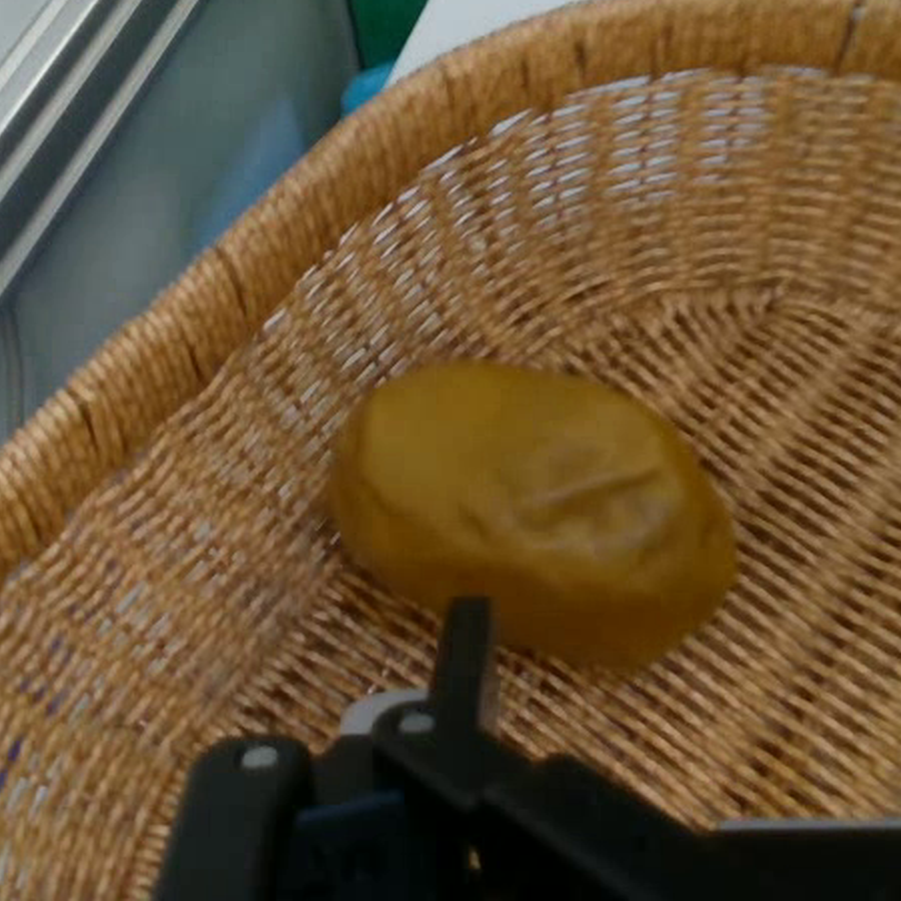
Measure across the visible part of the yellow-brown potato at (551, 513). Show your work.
True size ≈ 9.0 cm
Edge pixels: (346, 421), (726, 592)
Size in pixels = sqrt((726 - 346)^2 + (592 - 421)^2) = 417 px
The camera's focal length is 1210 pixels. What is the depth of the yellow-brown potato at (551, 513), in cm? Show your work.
Distance from the camera = focal length * true size / size in pixels = 1210 * 9.0 / 417 = 26.1 cm
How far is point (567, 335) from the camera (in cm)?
33.1
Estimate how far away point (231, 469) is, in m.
0.284
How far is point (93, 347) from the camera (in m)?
0.626
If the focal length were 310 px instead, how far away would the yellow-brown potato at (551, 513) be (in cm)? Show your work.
Distance from the camera = focal length * true size / size in pixels = 310 * 9.0 / 417 = 6.7 cm
